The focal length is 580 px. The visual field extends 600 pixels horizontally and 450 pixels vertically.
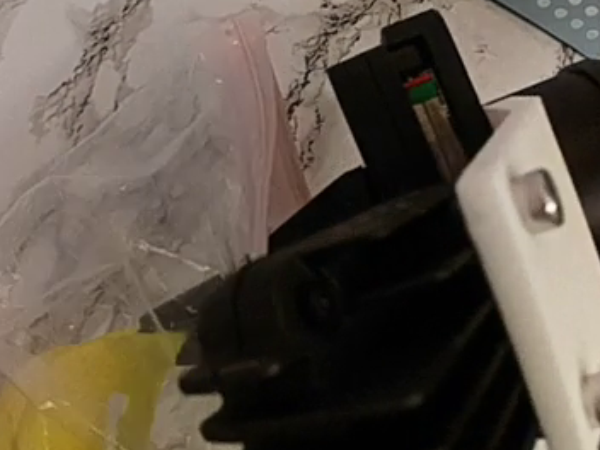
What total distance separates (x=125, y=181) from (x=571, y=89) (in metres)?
0.17

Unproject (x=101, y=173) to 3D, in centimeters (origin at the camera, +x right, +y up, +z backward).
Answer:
(-8.1, 2.1, -22.5)

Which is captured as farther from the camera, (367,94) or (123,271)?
(123,271)

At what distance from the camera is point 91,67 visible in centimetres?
24.0

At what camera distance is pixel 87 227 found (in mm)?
215

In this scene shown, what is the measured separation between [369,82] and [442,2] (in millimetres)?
258

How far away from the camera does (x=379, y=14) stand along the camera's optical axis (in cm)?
31.2

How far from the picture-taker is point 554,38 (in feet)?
1.20

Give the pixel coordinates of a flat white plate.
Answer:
(546, 287)

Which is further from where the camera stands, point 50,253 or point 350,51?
point 350,51

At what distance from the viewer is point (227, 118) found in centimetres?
25.3

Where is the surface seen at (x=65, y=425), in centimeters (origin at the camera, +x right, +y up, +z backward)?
(-6.9, -5.7, -15.1)

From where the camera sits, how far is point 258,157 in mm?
249

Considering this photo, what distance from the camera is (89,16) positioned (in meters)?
0.25

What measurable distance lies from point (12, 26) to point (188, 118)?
9.7 centimetres

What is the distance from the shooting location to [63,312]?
0.20m

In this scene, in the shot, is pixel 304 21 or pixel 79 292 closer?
pixel 79 292

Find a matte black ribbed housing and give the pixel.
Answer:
(355, 398)

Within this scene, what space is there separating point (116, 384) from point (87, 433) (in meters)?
0.02
